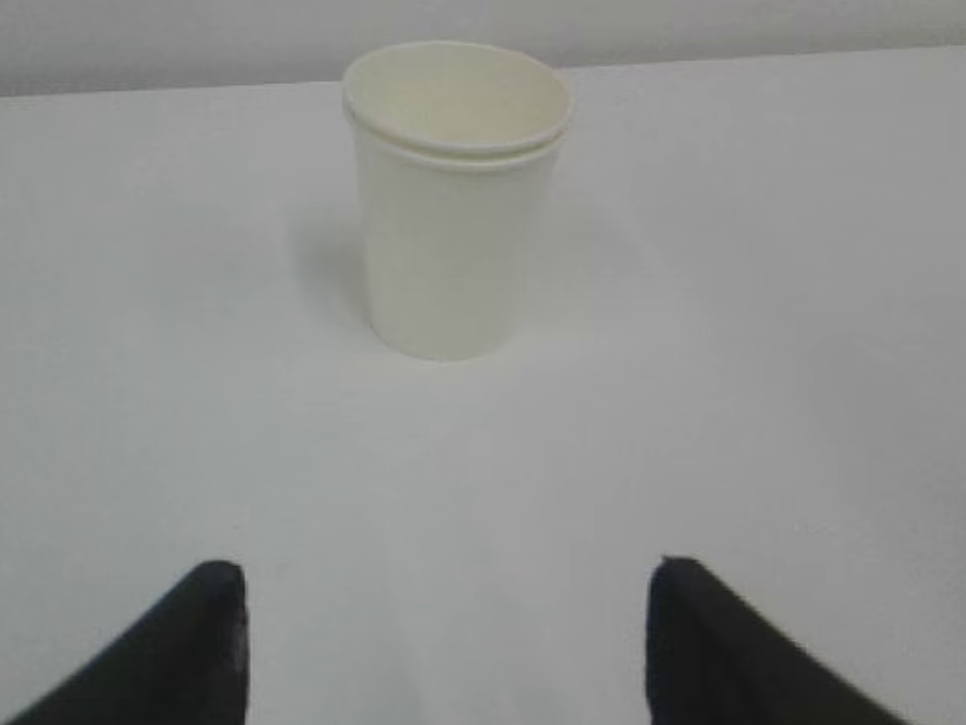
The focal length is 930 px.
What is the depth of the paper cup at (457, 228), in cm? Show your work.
Real span ~ 10.6 cm
Opposite edges: (457, 44), (457, 359)
Span in pixels = 359 - 44 = 315 px
Distance from the camera = focal length * real span / span in pixels = 930 * 10.6 / 315 = 31.3 cm
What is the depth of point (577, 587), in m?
0.254
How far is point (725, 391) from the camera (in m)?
0.319
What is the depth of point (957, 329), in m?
0.352
